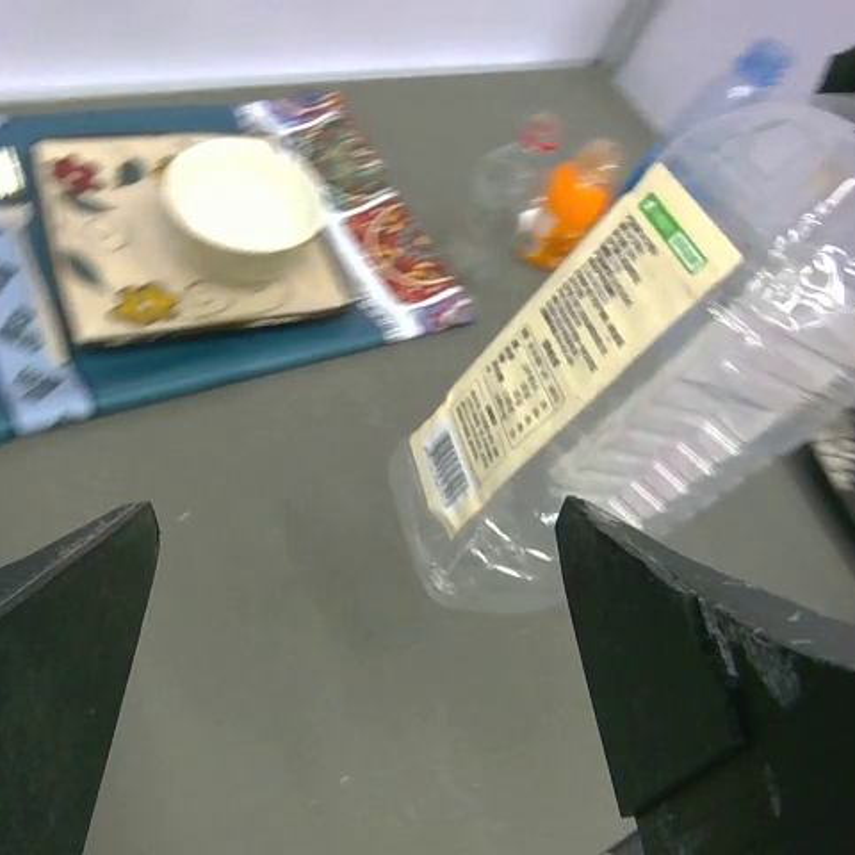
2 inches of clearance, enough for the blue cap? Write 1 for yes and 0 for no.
1
